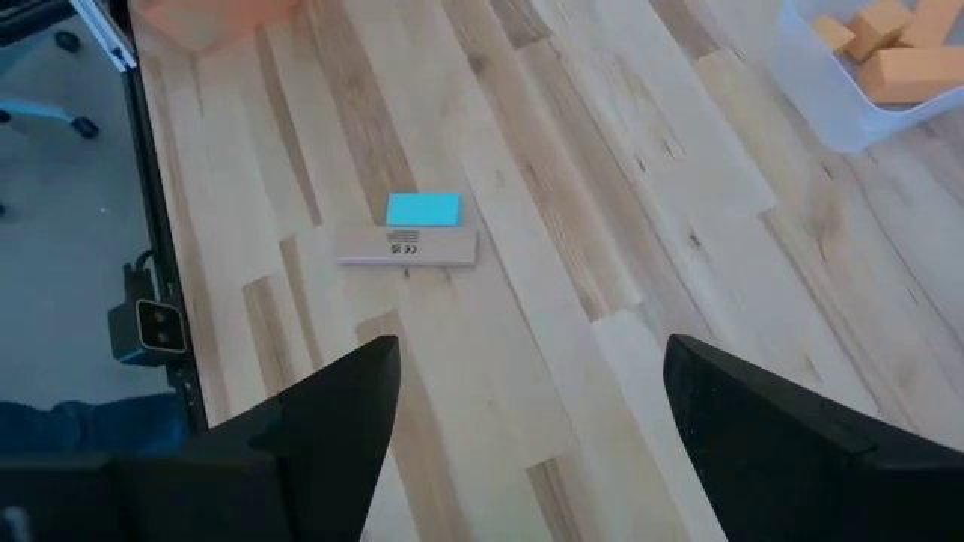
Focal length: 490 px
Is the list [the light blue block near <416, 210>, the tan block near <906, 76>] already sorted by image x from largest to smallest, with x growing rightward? No.
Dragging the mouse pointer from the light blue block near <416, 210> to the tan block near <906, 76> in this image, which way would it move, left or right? Right.
